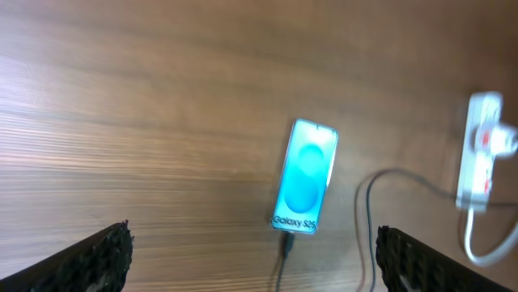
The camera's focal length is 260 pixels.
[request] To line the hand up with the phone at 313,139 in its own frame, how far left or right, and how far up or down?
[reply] 0.072 m right, then 0.073 m down
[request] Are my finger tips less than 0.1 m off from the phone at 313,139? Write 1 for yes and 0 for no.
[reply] 0
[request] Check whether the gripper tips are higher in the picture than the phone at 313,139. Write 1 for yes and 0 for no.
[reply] 0
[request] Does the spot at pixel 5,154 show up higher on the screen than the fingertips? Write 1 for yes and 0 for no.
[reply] 1
